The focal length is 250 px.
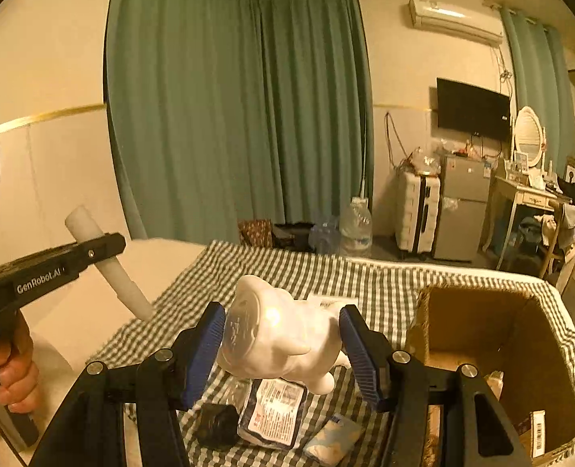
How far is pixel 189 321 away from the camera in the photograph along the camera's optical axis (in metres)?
0.463

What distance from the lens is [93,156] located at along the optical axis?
0.614 metres

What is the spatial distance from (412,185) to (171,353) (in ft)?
5.600

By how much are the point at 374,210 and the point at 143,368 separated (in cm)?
215.0

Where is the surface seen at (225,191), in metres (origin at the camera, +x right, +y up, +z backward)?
(-0.387, 0.266, -1.502)

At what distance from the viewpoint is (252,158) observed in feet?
6.253

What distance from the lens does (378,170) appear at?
1914 millimetres

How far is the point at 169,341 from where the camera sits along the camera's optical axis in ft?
1.326

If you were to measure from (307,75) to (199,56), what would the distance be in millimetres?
1039

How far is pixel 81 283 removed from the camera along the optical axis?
56.5 cm

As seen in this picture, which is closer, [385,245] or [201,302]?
[201,302]

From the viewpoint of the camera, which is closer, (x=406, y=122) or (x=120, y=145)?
(x=120, y=145)

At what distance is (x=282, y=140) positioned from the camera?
2.079 metres

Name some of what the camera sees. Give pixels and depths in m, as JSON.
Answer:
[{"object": "green-and-white checked cloth", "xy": [383, 291], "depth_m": 0.505}, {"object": "printed sachet", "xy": [275, 411], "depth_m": 0.272}, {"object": "open brown cardboard box", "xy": [483, 335], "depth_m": 0.290}, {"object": "pale packet", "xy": [333, 443], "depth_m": 0.223}, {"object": "glossy white ceramic animal figurine", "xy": [279, 335], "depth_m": 0.099}]

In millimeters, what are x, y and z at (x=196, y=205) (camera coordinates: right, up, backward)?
(-485, 152, -1258)

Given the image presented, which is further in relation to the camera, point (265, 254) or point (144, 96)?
point (144, 96)

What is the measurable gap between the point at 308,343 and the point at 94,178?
0.880 m

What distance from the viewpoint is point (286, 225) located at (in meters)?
2.366
